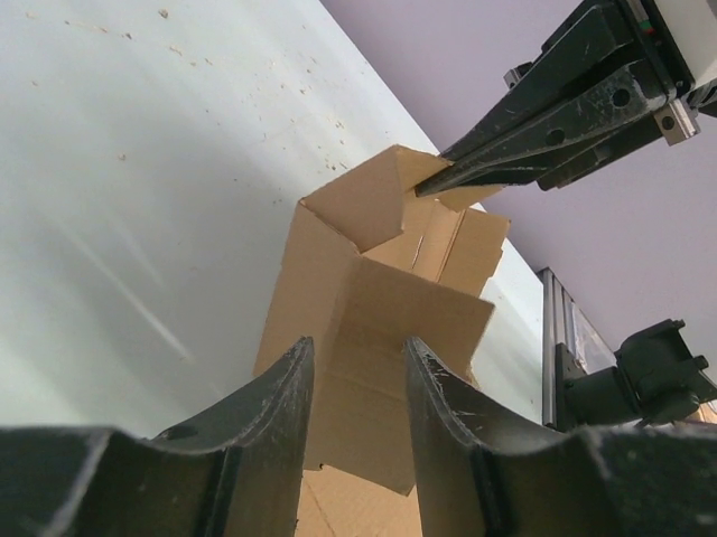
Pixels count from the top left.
Straight-line distance, pixel <236, 374> to pixel <82, 112>?
A: 11.7 cm B: 17.0 cm
-> B: 17.0 cm
Tell me if pixel <374, 272> is beyond 40 cm from the camera.
A: No B: Yes
-> A: No
How far does the camera sit from pixel <38, 208>?
A: 19.9 cm B: 28.1 cm
-> A: 19.9 cm
Camera-wise, pixel <71, 199> or pixel <29, 441>, which is closer?
A: pixel <29, 441> B: pixel <71, 199>
-> A: pixel <29, 441>
what depth is pixel <236, 374> at
A: 44.8 cm B: 11.9 cm C: 23.1 cm
-> C: 23.1 cm
